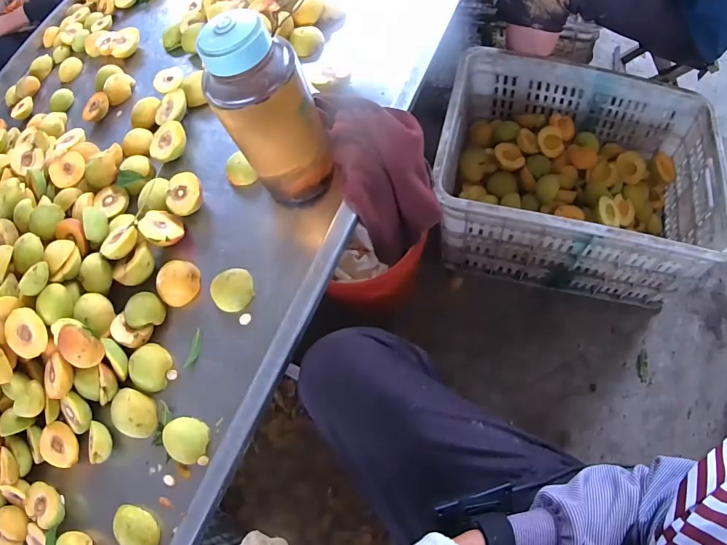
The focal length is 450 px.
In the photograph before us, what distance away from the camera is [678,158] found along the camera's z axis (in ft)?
2.57

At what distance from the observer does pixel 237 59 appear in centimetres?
33.3

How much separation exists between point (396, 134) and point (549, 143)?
0.48 meters

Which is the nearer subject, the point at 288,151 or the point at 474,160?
the point at 288,151

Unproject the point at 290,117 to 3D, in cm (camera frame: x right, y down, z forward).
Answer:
(-7.1, -15.0, 40.9)

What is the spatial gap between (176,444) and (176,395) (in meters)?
0.06

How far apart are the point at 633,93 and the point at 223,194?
0.77 m

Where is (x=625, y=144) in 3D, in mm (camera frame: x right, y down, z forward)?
(581, -261, 828)

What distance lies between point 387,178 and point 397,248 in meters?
0.10

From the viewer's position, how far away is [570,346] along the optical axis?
2.622 ft

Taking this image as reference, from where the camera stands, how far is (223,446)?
15.87 inches

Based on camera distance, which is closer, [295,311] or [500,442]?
[500,442]

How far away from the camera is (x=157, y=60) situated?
2.338 ft

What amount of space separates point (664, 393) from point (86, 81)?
139.5 centimetres

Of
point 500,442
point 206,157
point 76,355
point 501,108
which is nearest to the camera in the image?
point 500,442

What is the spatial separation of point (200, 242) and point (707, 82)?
1.47m

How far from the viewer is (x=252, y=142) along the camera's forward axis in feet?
1.40

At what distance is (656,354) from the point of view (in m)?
0.76

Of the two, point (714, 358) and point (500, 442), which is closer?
point (500, 442)

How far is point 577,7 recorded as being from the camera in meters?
0.61

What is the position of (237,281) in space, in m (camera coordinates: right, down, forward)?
(-0.144, 0.012, 0.500)

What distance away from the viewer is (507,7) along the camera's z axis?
25.62 inches

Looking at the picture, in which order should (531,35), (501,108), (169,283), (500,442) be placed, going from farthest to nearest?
(501,108) > (531,35) > (169,283) > (500,442)
